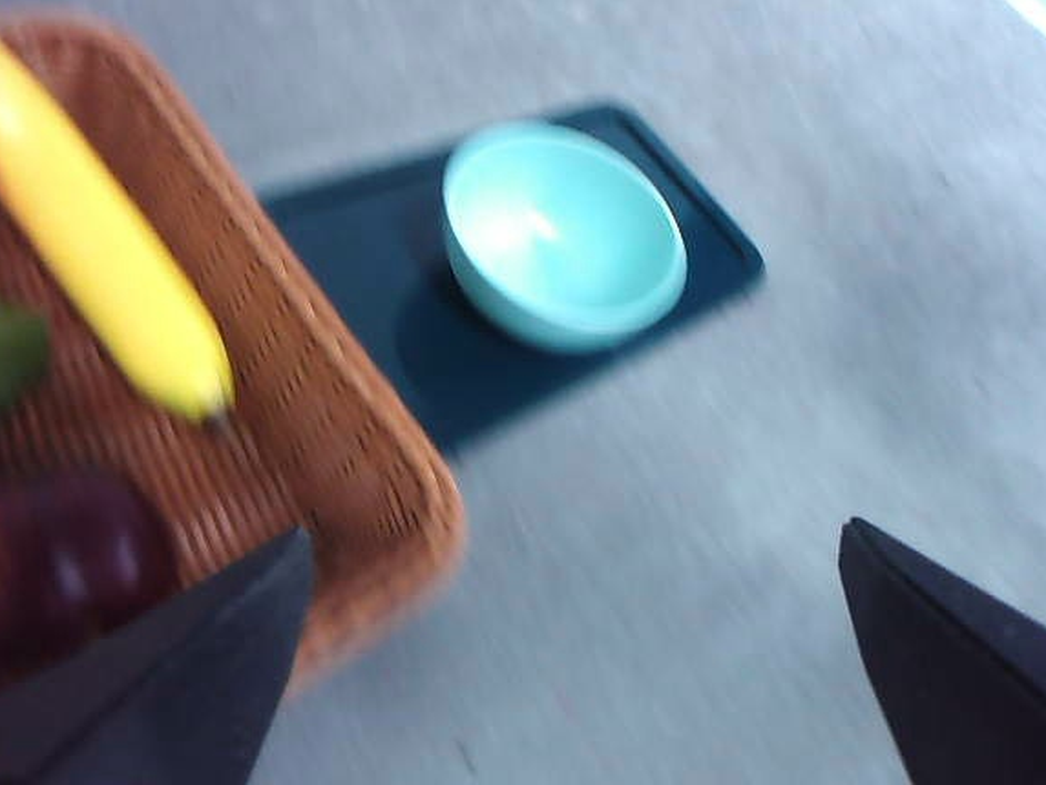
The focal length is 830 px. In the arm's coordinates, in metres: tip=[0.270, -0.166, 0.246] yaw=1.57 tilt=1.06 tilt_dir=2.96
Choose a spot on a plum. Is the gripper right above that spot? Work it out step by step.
Plum: pixel (64, 555)
Spot straight below the gripper: below the image
Offset right in the image ≈ -0.110 m
Offset up in the image ≈ 0.049 m
Image right, in the arm's axes = (cos(yaw), sin(yaw)) = (cos(1.57), sin(1.57)) = (0.001, 1.000)
Image up, in the arm's axes = (-sin(yaw), cos(yaw)) = (-1.000, 0.001)
Move = offset right × image right + offset up × image up = -0.110 × (0.001, 1.000) + 0.049 × (-1.000, 0.001) = (-0.049, -0.110) m
New position = tip + move = (0.270, -0.166) + (-0.049, -0.110) = (0.221, -0.276) m
Length of the move = √((-0.049)² + (-0.110)²) = 0.120 m
Lined up (within 0.02 m)? 0.120 ≥ 0.02, so no
